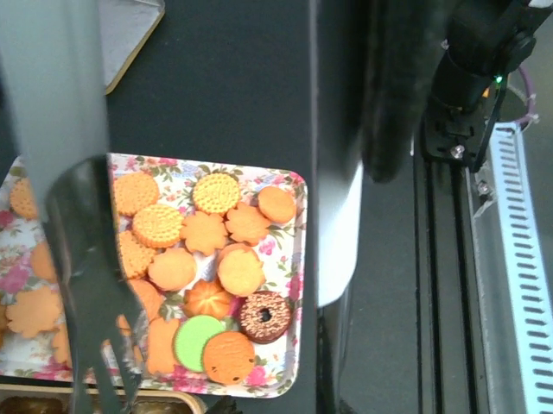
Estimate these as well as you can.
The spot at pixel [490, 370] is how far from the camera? roughly 319 millimetres
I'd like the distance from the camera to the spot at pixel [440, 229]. roughly 385 millimetres
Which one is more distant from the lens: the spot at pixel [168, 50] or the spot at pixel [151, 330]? the spot at pixel [168, 50]
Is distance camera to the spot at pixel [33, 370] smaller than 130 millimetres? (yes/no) no
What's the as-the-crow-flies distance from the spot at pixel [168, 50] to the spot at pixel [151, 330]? roughly 352 millimetres
